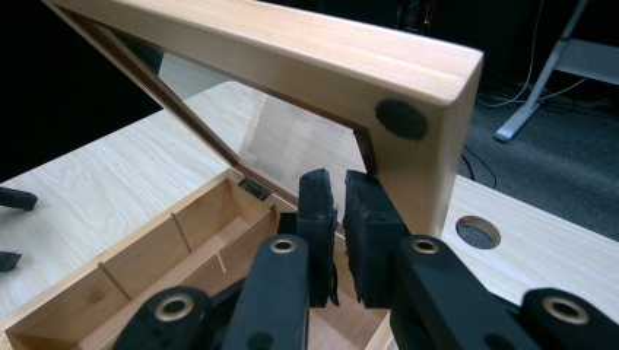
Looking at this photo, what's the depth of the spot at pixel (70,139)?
95.0cm
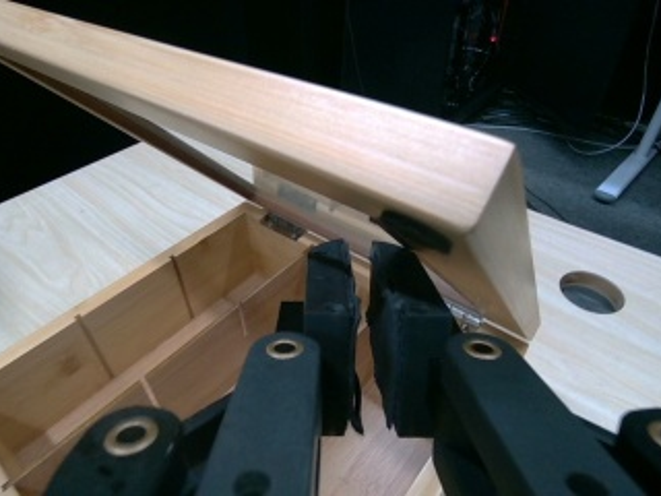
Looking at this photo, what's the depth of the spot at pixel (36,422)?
27.4cm
